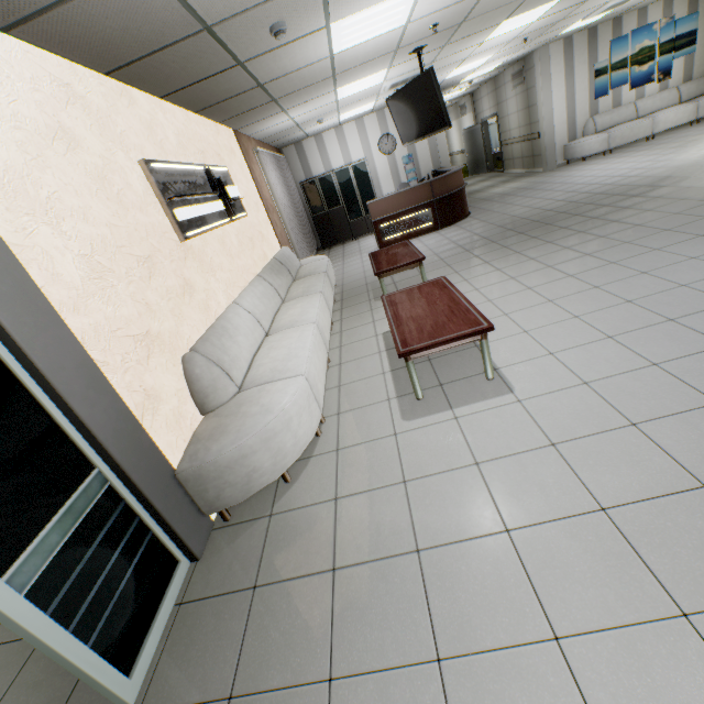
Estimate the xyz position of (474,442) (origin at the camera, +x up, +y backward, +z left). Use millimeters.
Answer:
(-651, -2525, -880)

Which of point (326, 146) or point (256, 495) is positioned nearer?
point (256, 495)

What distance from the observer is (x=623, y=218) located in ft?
18.0

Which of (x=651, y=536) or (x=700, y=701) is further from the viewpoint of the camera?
(x=651, y=536)

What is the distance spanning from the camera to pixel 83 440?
6.29ft

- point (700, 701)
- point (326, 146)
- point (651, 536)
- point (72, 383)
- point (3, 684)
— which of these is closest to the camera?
point (700, 701)

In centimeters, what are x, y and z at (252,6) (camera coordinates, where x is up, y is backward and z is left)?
(274, -279, 79)

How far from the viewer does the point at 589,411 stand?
2436mm

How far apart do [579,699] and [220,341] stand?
122 inches

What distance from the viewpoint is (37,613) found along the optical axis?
4.90 ft

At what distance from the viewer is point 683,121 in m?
10.1

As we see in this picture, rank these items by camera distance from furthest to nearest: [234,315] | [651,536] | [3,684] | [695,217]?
[695,217] → [234,315] → [3,684] → [651,536]

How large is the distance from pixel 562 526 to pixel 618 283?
3.14 meters

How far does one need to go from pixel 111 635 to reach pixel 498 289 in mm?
4843

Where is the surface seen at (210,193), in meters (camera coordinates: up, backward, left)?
(1.91, -4.22, 1.69)

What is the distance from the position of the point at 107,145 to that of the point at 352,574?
3.58m

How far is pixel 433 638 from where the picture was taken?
5.26 ft

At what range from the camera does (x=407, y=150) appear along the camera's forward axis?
11125mm

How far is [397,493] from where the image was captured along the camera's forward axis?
236 cm

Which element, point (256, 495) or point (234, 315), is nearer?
point (256, 495)

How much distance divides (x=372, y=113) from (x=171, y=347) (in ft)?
35.6

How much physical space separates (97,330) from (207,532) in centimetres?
158

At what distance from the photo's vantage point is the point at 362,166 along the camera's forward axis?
10820 millimetres
